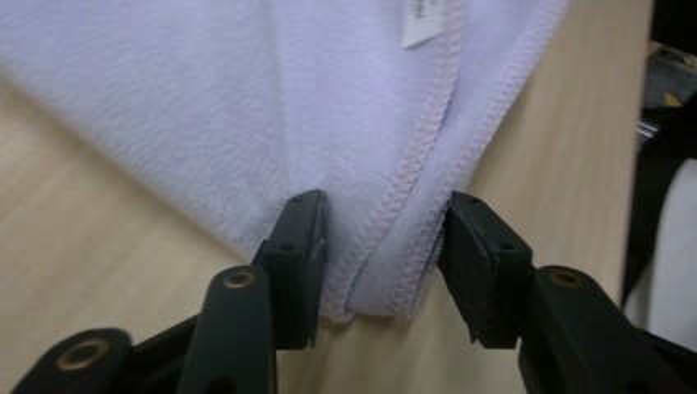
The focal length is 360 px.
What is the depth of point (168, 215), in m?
0.120
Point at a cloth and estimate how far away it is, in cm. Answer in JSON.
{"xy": [249, 115], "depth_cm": 10.6}
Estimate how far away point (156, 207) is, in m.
0.123
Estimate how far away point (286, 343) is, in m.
0.074
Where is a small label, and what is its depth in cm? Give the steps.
Pixel: (423, 22)
Endpoints: (403, 23), (443, 23)
Size in the image = 443 - 403 = 40 px
Actual size ~ 1.5 cm
Distance = focal length * actual size / size in the image = 360 * 1.5 / 40 = 13.5 cm
